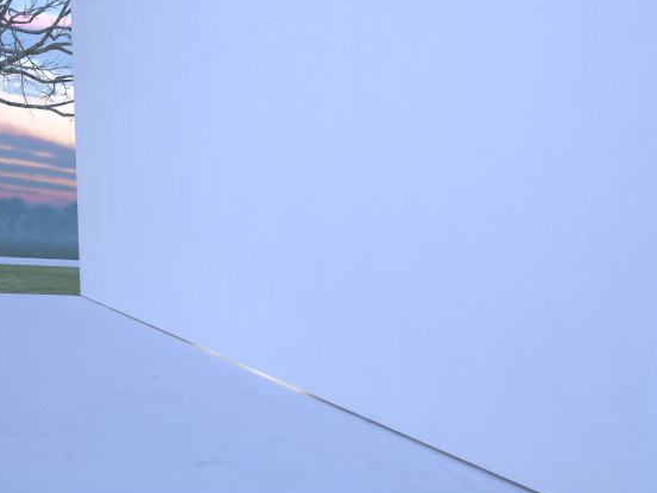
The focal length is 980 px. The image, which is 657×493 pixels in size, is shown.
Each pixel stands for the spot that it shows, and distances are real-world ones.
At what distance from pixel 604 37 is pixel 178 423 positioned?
164 centimetres

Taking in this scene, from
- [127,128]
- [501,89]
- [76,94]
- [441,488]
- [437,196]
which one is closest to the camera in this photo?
[441,488]

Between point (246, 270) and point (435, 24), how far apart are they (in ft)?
6.01

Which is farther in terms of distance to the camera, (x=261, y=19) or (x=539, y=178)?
(x=261, y=19)

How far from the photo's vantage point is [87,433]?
2.89 m

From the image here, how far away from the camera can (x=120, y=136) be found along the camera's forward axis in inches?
286

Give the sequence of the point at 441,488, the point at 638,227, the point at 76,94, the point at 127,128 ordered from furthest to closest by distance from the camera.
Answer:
1. the point at 76,94
2. the point at 127,128
3. the point at 441,488
4. the point at 638,227

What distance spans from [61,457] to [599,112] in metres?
1.54

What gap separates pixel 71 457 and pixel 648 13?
1675mm

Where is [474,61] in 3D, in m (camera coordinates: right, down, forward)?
(0.38, -0.45, 2.85)

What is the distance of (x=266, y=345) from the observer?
434 centimetres

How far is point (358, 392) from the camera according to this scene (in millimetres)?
3425

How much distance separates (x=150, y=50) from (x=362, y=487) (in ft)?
14.7

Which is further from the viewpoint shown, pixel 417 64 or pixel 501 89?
pixel 417 64

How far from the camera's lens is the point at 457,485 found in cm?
245

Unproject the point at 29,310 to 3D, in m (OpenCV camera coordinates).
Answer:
(-2.12, 0.46, 7.20)

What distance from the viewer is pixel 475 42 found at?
112 inches

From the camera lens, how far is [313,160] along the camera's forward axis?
3907 millimetres

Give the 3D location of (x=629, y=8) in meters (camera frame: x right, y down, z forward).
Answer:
(0.62, -0.46, 2.27)

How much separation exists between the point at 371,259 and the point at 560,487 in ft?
4.17

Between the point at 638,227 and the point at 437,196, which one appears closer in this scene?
the point at 638,227

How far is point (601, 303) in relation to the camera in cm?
223

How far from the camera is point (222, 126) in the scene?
500 cm
